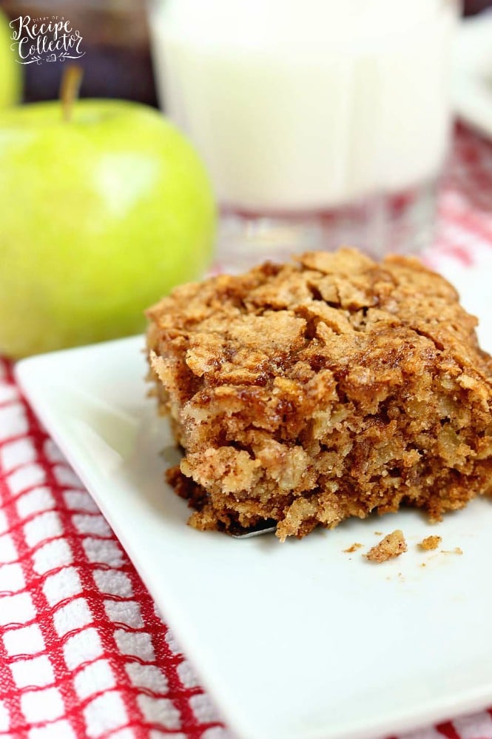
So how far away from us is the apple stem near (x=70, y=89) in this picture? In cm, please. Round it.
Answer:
Around 38 cm.
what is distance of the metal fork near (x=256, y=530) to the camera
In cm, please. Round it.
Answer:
Around 31 cm.
